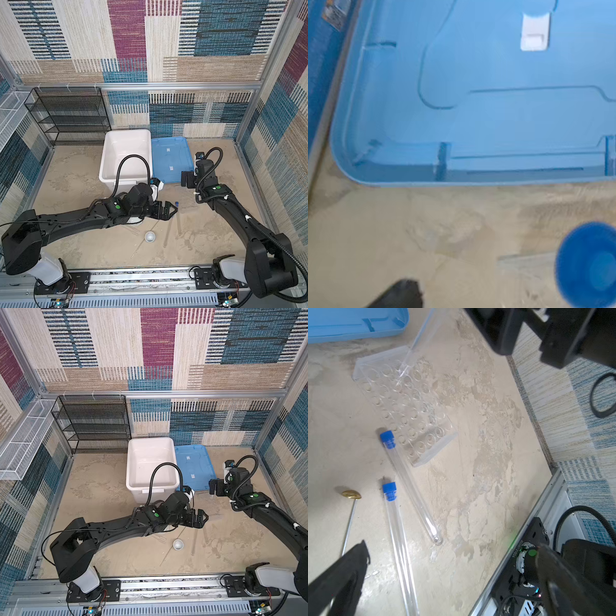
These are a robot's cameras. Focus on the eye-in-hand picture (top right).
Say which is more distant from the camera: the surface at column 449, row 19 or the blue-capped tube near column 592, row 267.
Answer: The surface at column 449, row 19 is farther.
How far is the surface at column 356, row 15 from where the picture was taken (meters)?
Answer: Around 0.340 m.
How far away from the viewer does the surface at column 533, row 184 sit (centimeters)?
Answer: Approximately 26.9 cm.
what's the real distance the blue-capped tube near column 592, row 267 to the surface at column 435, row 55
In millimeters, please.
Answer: Around 171 mm, point to point.
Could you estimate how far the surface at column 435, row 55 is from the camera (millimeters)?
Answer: 314 mm from the camera.
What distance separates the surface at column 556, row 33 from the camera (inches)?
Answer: Depth: 11.1 in.
